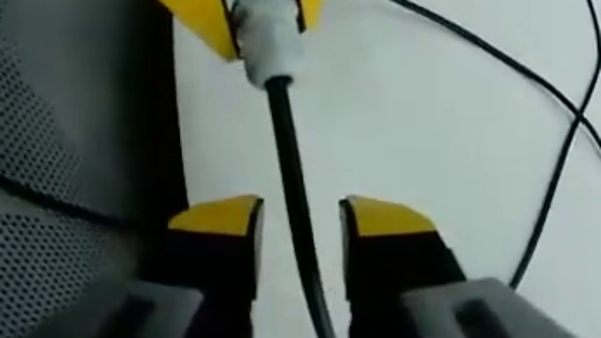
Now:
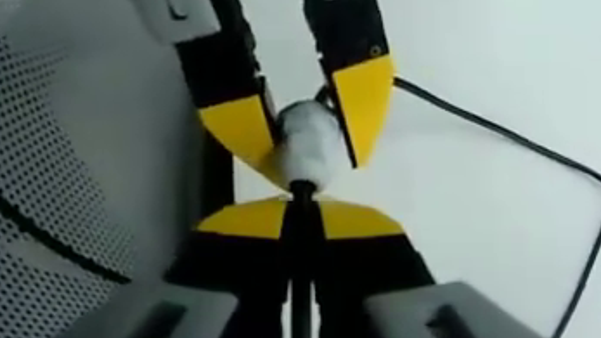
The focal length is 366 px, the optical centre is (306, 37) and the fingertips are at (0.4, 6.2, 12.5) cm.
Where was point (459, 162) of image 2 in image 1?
[413, 58]
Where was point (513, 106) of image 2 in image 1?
[466, 10]
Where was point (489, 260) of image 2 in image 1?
[448, 169]
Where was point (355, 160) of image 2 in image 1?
[303, 20]
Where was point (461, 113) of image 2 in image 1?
[413, 7]
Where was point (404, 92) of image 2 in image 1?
out of view
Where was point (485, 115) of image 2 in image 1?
[436, 11]
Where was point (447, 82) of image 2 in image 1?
out of view
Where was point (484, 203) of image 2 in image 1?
[440, 105]
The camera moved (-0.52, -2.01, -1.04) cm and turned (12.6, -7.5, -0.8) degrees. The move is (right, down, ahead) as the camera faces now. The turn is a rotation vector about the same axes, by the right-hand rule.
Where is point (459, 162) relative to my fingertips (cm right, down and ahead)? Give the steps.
In image 1: (413, 58)
Lens distortion: too large to triangulate
Depth by eye ≈ 25.3 cm
Right of the camera ≈ 11.8 cm
Down from the camera ≈ 9.6 cm
From the fingertips = (right, down, depth) - fingertips = (11.8, 9.6, 25.3) - (0.4, 6.2, 12.5) = (11.4, 3.4, 12.8) cm
Between the fingers? no
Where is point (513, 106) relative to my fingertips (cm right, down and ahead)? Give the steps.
In image 1: (466, 10)
Lens distortion: too large to triangulate
Depth by eye ≈ 30.0 cm
Right of the camera ≈ 19.4 cm
Down from the camera ≈ 6.5 cm
From the fingertips = (right, down, depth) - fingertips = (19.4, 6.5, 30.0) - (0.4, 6.2, 12.5) = (19.0, 0.3, 17.5) cm
Between the fingers? no
